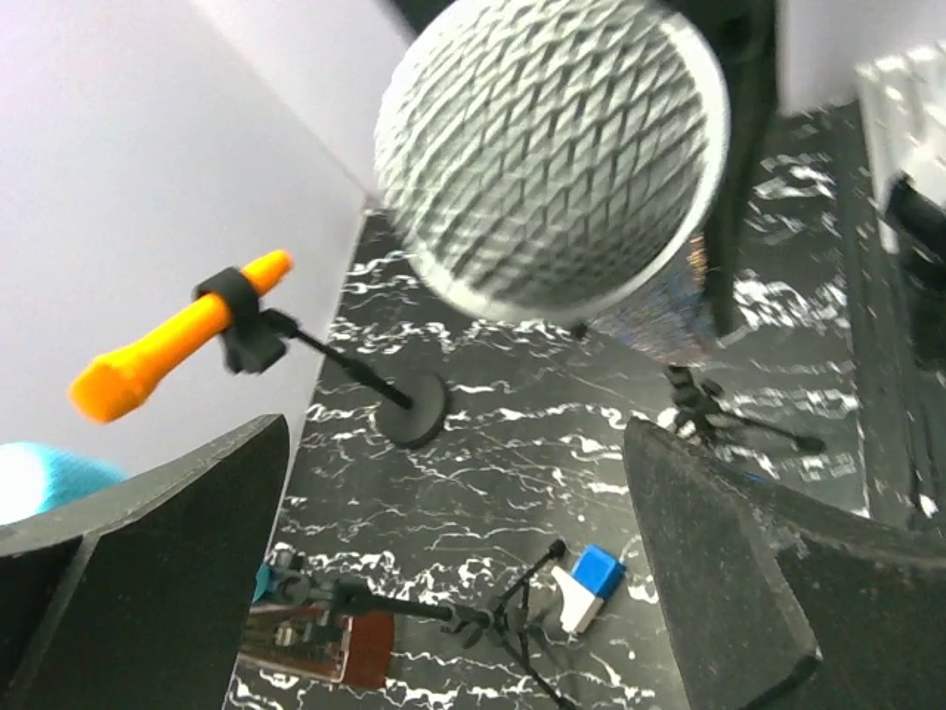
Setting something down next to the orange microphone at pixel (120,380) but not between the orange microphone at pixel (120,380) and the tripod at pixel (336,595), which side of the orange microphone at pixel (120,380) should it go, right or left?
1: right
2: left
2
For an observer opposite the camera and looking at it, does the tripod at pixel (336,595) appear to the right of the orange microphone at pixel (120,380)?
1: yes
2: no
2
